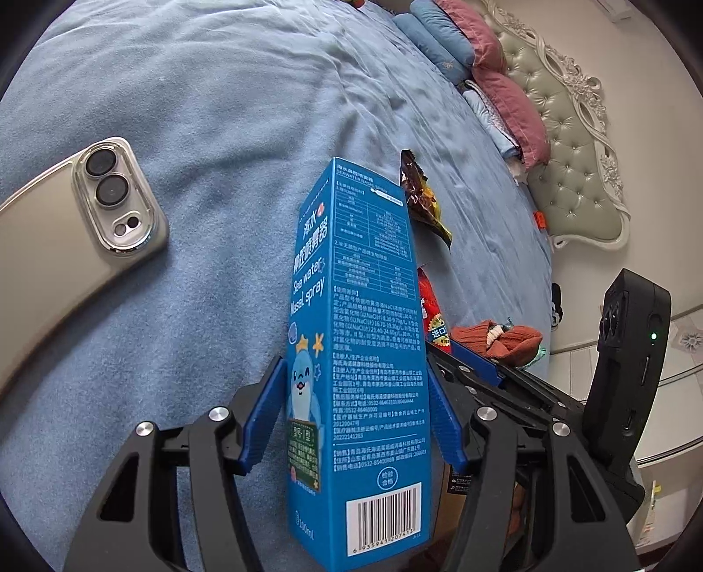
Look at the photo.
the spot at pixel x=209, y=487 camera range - 4.6 centimetres
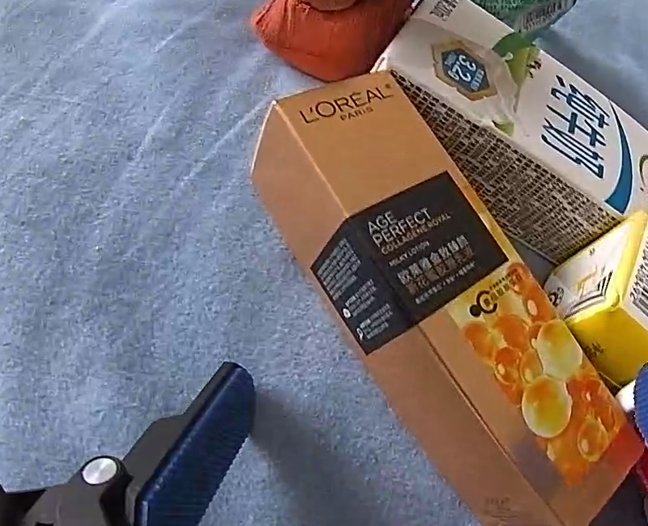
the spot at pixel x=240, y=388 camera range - 11.4 centimetres
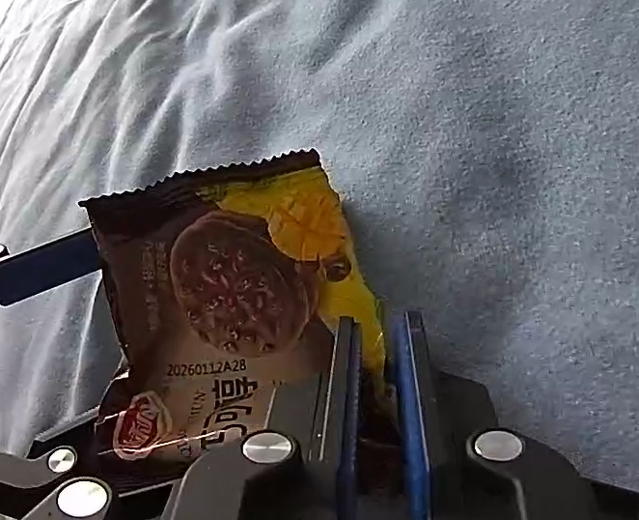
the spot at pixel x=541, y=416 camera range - 10.7 centimetres
